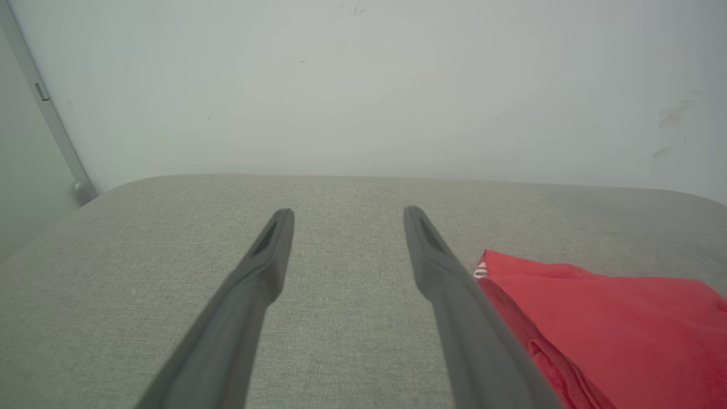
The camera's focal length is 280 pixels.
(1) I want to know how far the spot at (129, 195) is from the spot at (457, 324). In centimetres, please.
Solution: 50.1 centimetres
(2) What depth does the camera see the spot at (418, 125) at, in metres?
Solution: 0.610 metres
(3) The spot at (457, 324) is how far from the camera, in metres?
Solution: 0.064 metres
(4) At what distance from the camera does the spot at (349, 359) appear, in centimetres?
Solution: 20.0 centimetres
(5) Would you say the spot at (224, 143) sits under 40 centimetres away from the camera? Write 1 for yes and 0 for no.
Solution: 0
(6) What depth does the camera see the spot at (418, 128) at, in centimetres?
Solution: 61.2 centimetres
